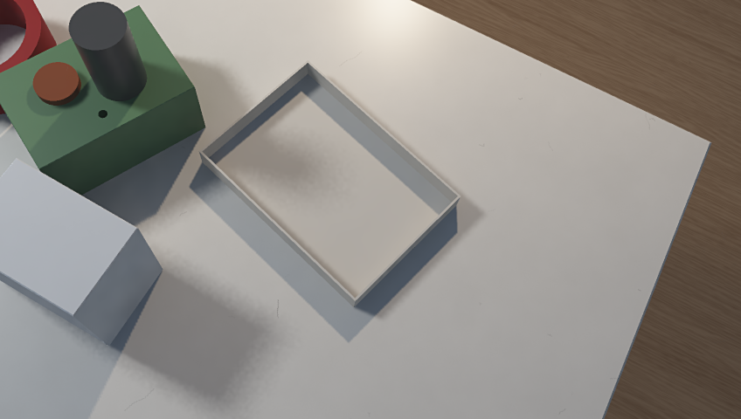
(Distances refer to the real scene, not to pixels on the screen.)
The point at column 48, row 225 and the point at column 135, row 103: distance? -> 118 millimeters.
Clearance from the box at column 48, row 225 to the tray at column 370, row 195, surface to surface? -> 82 millimeters.
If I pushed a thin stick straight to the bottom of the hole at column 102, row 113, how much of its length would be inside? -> 10 millimeters.
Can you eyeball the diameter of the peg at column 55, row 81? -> 32 millimeters.
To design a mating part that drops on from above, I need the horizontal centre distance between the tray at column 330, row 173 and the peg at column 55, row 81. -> 207 millimeters.
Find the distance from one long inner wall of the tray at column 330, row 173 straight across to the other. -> 117 millimeters.
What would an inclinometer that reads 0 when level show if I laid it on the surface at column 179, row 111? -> 90 deg.
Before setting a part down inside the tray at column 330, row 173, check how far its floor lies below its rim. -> 18 millimeters.
